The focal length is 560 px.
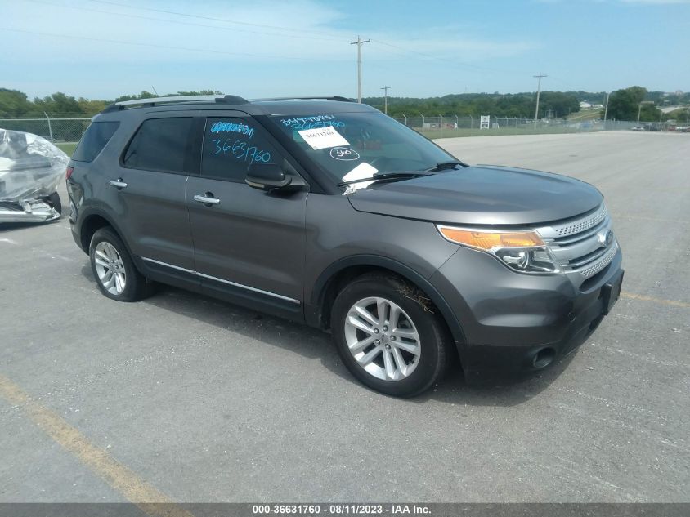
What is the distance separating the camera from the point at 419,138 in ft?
16.3

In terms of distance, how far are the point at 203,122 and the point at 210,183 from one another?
0.53 meters

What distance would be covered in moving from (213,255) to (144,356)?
3.01 ft

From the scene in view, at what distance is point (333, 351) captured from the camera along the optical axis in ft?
13.8

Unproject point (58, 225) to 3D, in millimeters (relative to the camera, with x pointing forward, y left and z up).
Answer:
(9128, 4693, 536)

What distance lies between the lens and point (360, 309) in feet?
11.6

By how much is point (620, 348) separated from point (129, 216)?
4.17 meters

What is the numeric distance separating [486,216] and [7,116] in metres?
29.0

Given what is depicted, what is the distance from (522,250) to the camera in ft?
10.0

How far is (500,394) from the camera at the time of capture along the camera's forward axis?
11.7ft

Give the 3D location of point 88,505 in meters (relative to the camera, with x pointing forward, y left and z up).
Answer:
(2.64, 1.21, -1.17)

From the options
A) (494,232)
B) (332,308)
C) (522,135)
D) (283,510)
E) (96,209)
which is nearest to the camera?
(283,510)

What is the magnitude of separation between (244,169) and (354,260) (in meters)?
1.22

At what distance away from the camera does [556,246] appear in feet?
10.3

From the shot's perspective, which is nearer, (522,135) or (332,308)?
(332,308)

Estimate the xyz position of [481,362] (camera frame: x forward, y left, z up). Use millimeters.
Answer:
(3144, -773, -586)

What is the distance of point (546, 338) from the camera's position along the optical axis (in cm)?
306

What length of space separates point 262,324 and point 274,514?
7.51ft

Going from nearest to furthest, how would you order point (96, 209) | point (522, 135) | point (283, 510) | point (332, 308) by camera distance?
point (283, 510)
point (332, 308)
point (96, 209)
point (522, 135)

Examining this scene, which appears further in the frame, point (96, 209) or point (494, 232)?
point (96, 209)

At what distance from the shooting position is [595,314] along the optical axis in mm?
3337

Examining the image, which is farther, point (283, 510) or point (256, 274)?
point (256, 274)

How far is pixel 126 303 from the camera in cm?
537
